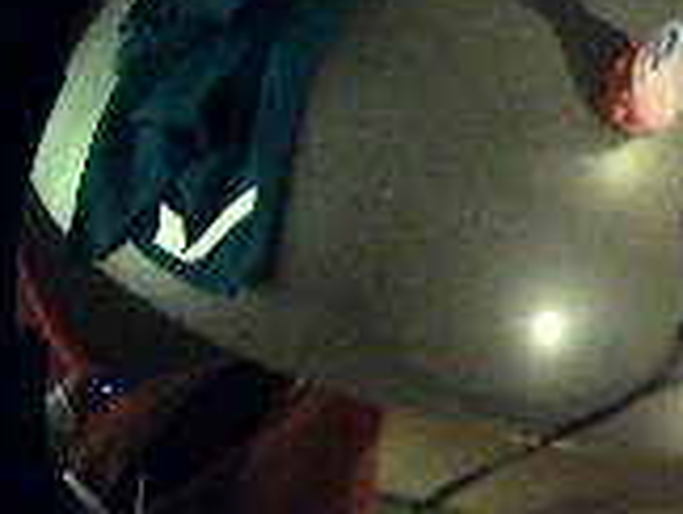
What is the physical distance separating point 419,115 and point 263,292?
0.638 ft

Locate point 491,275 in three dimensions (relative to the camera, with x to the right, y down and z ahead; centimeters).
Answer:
(11.9, 1.5, 26.1)

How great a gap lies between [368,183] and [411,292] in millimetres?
94

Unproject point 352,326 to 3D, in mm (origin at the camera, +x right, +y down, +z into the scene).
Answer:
(7, 55, 286)

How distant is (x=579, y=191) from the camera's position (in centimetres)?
24.4

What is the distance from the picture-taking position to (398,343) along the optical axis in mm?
277

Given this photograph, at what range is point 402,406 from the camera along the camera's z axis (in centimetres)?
27.9

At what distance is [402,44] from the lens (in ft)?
0.910

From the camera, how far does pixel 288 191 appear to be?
0.299 meters

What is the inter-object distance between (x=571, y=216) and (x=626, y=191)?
6.6 cm

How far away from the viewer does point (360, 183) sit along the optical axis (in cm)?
28.3

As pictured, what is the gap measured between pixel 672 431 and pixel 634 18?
491 mm

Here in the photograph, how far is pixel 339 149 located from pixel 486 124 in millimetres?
124

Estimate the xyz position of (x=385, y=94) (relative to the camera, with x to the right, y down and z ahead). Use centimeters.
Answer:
(2.5, -13.5, 27.9)

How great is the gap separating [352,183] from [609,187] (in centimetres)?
22.7

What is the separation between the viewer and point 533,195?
253mm

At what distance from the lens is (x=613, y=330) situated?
0.776 ft

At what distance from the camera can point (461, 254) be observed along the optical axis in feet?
0.873
